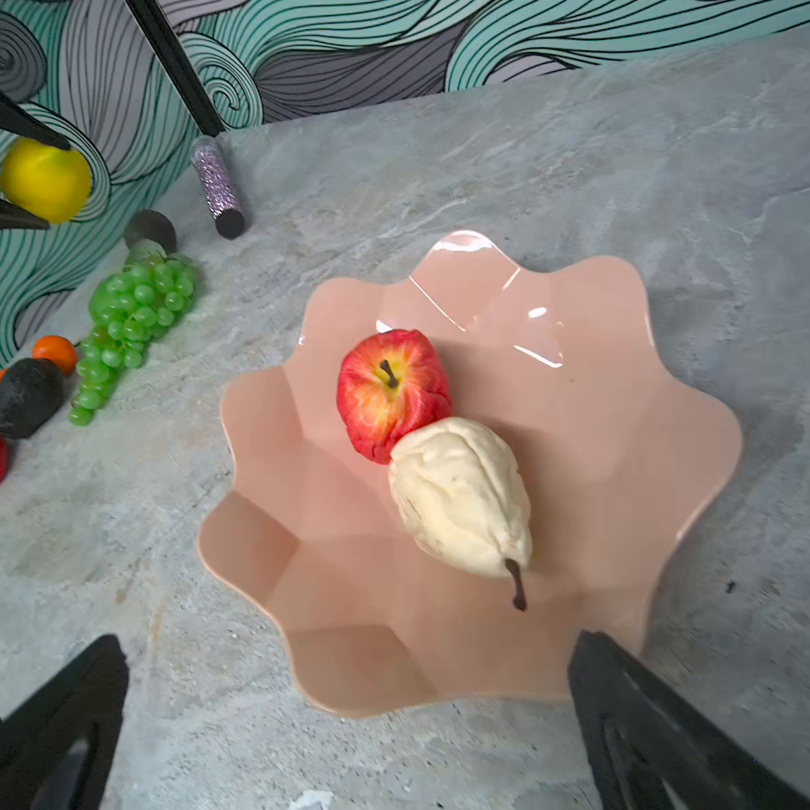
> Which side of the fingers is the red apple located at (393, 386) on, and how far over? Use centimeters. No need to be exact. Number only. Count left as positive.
-3
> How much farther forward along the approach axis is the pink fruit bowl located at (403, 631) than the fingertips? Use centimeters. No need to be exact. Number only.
8
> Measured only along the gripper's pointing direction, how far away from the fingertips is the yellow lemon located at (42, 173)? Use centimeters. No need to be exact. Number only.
35
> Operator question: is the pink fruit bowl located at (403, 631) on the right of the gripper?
Yes.
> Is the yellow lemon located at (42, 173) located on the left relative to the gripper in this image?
Yes.
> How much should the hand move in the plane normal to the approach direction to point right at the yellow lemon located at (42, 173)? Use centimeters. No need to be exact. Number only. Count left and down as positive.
(24, -7)
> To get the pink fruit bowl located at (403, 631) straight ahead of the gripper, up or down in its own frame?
down
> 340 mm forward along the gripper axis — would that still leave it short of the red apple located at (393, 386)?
No.
